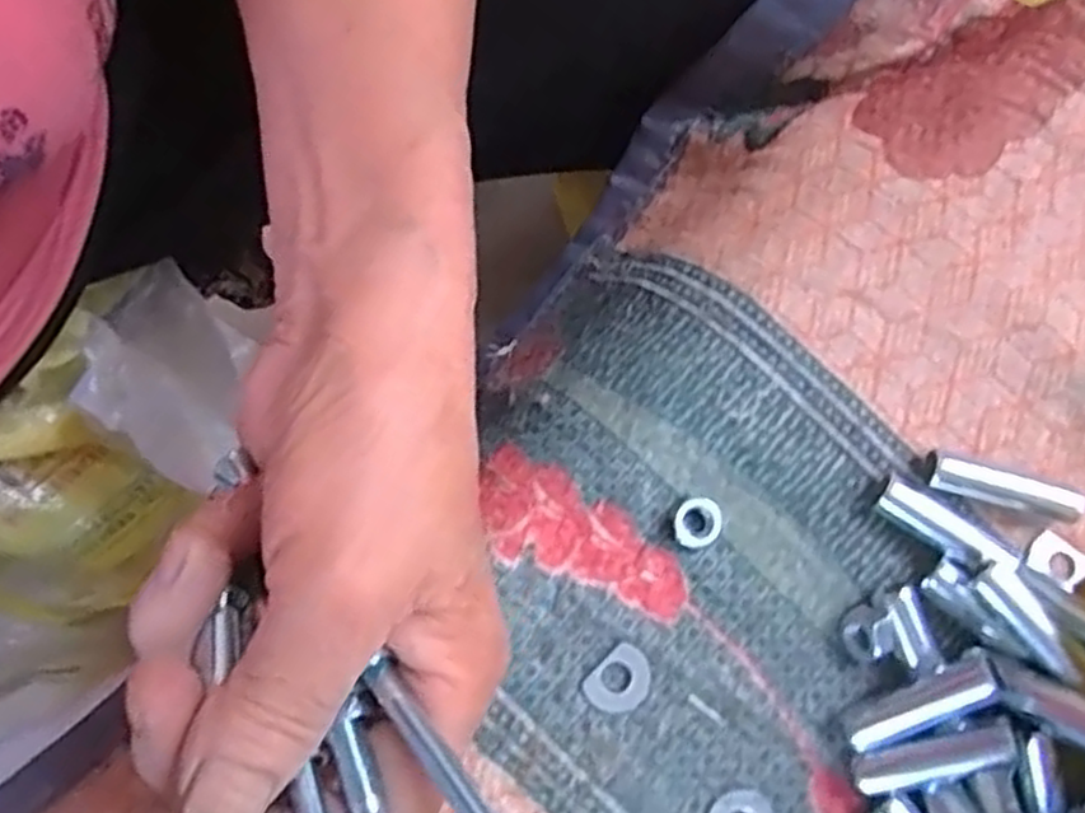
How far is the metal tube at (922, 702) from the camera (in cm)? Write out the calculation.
Edges: (848, 746), (994, 673)
True size ~ 4.3 cm
Size in pixels = sqrt((994 - 848)**2 + (746 - 673)**2) = 163 px
Focal length ~ 930 px
Depth = focal length * true size / size in pixels = 930 * 4.3 / 163 = 24.5 cm
